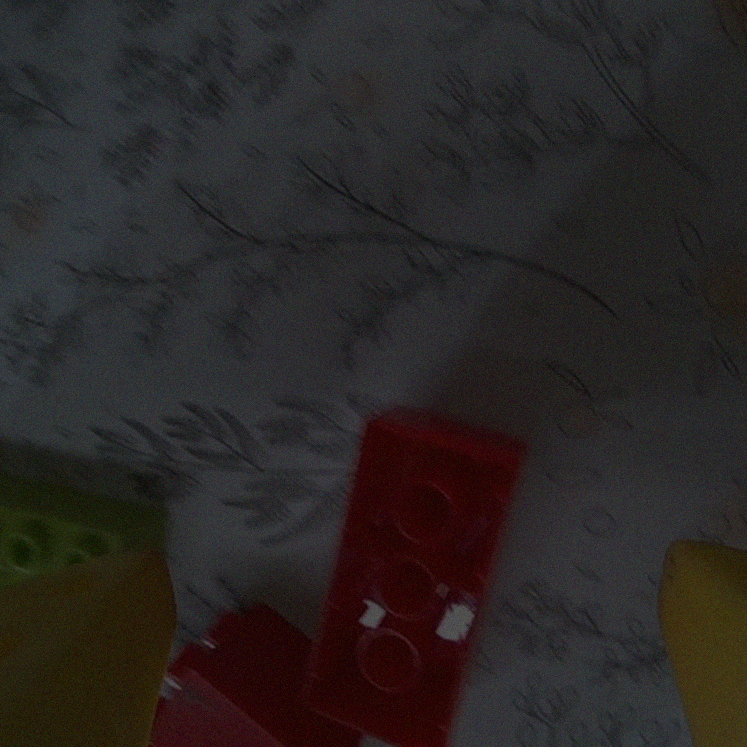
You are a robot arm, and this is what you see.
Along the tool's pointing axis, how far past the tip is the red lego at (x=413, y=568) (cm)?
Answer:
around 3.6 centimetres
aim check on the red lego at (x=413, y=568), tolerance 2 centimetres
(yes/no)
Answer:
no
